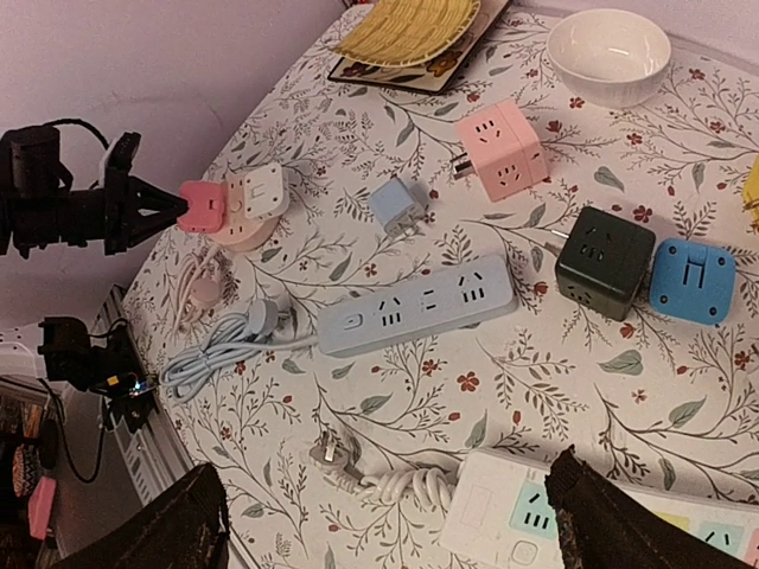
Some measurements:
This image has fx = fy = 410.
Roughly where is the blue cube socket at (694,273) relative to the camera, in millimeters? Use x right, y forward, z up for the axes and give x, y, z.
(221, 227, 6)
